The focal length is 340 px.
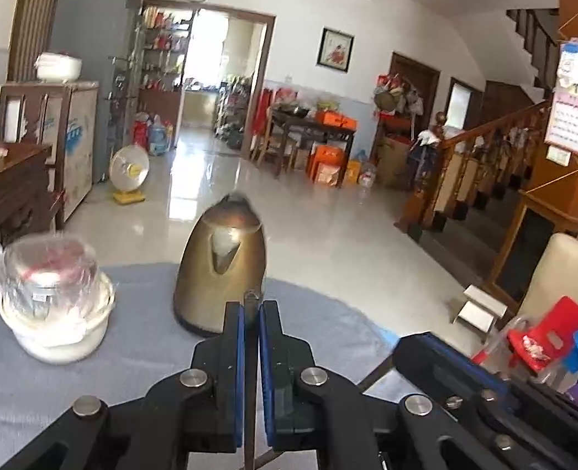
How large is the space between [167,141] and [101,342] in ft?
12.71

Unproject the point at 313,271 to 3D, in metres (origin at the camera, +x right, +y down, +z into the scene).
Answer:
(0.154, 0.227, 2.097)

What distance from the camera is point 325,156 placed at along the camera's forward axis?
411.7 cm

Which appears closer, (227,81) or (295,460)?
(295,460)

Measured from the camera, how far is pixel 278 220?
2.72 metres

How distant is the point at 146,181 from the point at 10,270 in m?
2.74

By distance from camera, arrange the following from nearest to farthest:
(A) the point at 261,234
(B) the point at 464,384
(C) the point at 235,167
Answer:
(B) the point at 464,384 < (A) the point at 261,234 < (C) the point at 235,167

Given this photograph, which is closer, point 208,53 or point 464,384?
point 464,384

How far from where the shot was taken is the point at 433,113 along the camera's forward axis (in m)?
4.87

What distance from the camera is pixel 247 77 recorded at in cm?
428.2

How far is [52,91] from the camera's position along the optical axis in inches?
43.45

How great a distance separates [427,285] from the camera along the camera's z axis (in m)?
2.28

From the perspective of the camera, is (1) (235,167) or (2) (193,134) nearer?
(1) (235,167)

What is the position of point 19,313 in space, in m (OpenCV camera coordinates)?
(-0.338, 0.106, 0.323)

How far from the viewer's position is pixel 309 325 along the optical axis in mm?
632

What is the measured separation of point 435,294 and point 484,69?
4.57m

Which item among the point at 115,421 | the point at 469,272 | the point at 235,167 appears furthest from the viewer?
the point at 235,167

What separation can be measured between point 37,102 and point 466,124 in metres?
5.94

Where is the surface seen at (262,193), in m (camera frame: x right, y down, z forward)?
(-0.256, -0.402, 3.259)

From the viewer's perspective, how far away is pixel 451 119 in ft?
16.44

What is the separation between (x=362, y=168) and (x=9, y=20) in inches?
170.33

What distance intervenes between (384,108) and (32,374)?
5040 mm

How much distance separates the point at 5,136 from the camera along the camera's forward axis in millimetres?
1067
